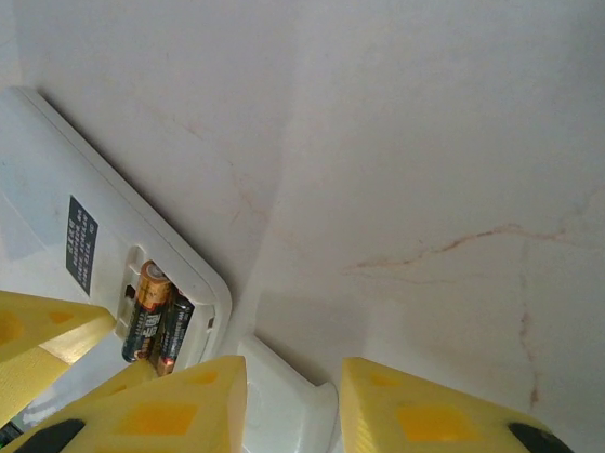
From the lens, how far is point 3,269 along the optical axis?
0.902 feet

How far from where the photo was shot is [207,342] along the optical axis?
13.1cm

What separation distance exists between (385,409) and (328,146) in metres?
0.056

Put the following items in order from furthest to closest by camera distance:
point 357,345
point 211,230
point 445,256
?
point 211,230 → point 357,345 → point 445,256

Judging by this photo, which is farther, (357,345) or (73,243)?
(73,243)

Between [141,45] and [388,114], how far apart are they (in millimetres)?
83

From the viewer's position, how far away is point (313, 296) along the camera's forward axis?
4.50 inches

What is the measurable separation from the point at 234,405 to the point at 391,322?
1.67 inches

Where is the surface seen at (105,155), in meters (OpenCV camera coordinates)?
(-0.074, -0.027, 0.156)

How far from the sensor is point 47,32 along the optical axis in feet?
0.511

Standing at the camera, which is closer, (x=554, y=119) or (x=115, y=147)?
(x=554, y=119)

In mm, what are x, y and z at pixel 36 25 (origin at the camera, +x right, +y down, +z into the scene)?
(-103, -78, 159)

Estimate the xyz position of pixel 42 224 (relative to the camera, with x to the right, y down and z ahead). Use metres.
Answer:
(-0.103, -0.001, 0.163)

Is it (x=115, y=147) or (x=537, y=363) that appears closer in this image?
(x=537, y=363)

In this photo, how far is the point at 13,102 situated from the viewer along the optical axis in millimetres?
157

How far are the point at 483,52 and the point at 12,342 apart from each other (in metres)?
0.134

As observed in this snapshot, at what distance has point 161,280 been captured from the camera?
127 mm

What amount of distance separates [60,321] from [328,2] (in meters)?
0.117

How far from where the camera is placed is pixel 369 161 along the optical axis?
9.3cm

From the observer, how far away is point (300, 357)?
0.409 feet

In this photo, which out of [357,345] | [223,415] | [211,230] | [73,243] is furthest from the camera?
[73,243]

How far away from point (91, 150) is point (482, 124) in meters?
0.131

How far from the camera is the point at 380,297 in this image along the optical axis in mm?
102
